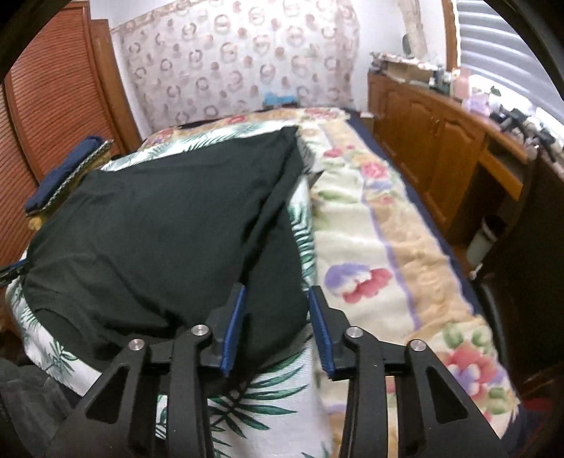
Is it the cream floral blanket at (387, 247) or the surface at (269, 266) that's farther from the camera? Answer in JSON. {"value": "cream floral blanket at (387, 247)"}
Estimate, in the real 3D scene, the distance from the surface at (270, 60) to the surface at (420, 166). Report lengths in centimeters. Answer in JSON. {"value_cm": 156.8}
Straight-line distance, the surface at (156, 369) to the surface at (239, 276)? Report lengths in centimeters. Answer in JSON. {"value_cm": 9.2}
